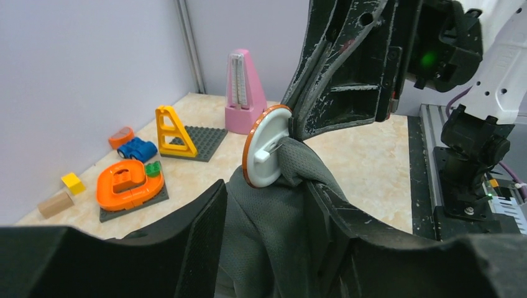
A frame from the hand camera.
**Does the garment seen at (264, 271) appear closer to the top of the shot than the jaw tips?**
no

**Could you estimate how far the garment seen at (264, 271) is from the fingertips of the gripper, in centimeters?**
roughly 4.5 centimeters

